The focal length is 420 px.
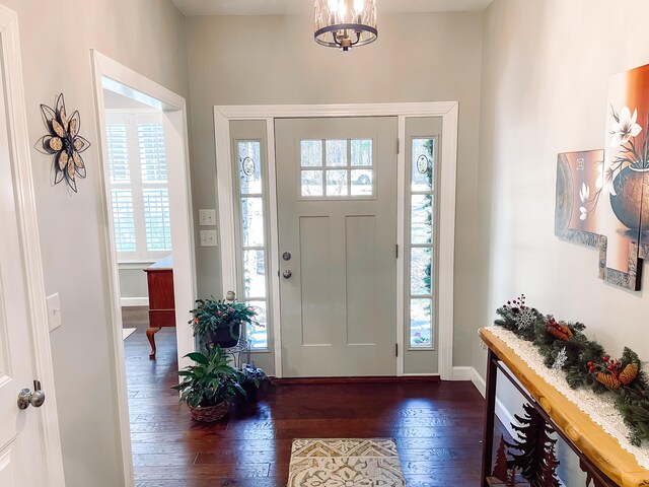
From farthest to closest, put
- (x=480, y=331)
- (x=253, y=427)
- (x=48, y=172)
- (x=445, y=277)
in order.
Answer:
(x=445, y=277)
(x=253, y=427)
(x=480, y=331)
(x=48, y=172)

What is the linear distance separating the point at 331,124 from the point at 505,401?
7.22 feet

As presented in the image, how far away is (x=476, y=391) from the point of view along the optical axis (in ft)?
10.3

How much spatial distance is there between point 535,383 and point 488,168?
1.82m

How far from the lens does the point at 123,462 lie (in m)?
2.02

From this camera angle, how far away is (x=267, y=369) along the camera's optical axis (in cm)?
336

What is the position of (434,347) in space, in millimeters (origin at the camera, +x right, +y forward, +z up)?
(861, 3316, -813)

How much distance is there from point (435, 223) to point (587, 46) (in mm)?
1577

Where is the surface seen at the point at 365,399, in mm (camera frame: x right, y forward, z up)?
(297, 3061, -1124)

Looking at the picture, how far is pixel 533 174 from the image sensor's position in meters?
2.28

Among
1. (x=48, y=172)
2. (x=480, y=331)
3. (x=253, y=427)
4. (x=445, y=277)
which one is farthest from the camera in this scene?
(x=445, y=277)

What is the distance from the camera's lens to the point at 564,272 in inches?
77.7

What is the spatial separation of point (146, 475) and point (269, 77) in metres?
2.63

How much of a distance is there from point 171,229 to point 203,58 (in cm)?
125

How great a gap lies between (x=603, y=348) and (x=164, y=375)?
3127 mm

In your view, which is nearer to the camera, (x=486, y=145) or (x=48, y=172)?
(x=48, y=172)

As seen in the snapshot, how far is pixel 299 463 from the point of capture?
2.37 m

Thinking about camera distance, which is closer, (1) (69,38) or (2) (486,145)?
(1) (69,38)

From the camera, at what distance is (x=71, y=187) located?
1.63 meters

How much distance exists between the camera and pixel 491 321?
2.94 metres

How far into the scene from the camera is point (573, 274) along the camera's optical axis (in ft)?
6.23

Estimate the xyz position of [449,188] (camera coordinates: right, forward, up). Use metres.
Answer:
(0.92, 3.12, 0.41)
